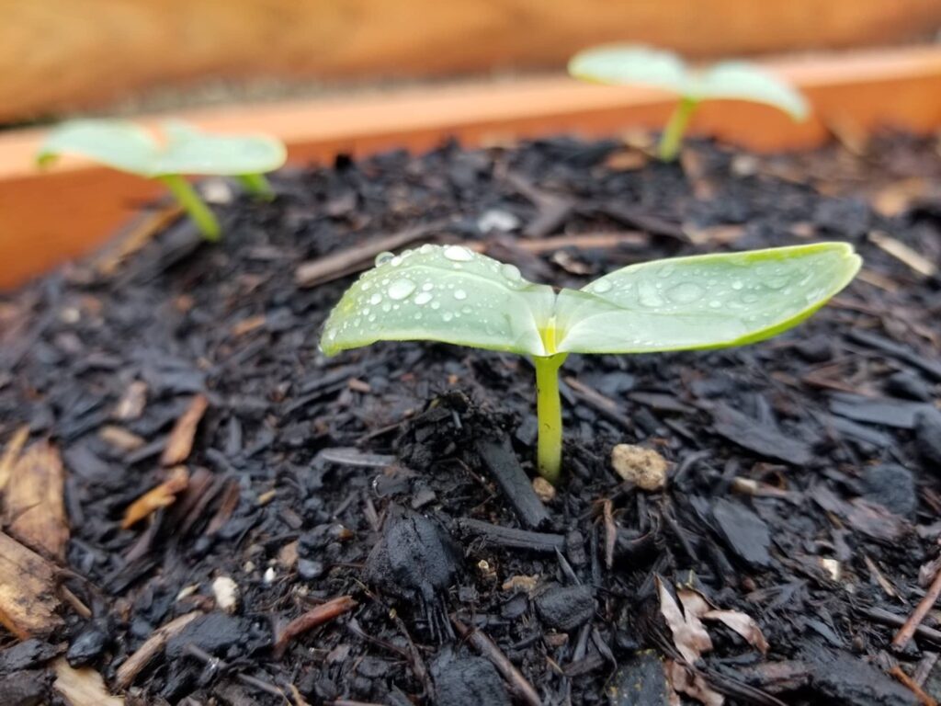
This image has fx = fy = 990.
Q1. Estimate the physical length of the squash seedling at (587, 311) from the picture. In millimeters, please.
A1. Estimated 58mm.

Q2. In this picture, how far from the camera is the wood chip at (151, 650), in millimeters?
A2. It's about 124mm away.

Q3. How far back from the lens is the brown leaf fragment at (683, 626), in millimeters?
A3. Around 118mm.

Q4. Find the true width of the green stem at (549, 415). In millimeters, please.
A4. roughly 3mm

